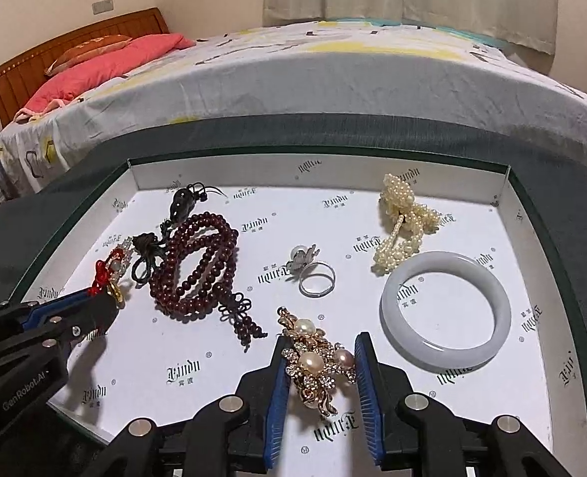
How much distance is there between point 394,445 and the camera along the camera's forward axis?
0.186ft

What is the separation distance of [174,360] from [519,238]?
21.7 cm

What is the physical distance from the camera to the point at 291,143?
0.334 meters

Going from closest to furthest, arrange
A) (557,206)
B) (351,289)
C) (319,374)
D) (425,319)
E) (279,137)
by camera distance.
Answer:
1. (319,374)
2. (425,319)
3. (351,289)
4. (557,206)
5. (279,137)

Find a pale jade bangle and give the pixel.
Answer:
[444,316]

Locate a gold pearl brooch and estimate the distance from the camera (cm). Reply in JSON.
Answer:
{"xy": [317, 365], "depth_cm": 11.2}

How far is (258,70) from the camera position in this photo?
0.421 m

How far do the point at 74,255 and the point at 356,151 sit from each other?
237 mm

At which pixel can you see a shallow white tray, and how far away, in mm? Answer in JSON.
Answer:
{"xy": [527, 255], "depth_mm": 145}

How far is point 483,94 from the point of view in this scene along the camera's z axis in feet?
1.049

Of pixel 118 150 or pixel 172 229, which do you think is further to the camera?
pixel 118 150

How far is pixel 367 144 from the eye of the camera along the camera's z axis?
315 mm

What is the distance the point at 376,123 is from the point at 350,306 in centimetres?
28.4

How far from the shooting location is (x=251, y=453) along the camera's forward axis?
58 millimetres

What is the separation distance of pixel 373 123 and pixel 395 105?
0.054 metres

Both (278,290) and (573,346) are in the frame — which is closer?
(573,346)

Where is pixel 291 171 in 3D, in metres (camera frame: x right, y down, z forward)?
(-0.002, -0.052, 0.232)

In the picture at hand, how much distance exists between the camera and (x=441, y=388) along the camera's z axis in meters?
0.112

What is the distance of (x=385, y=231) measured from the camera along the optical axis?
0.190 metres

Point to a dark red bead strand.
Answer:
(198, 266)

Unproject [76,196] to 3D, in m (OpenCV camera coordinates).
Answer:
(-0.278, -0.061, 0.318)

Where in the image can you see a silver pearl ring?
(315, 276)
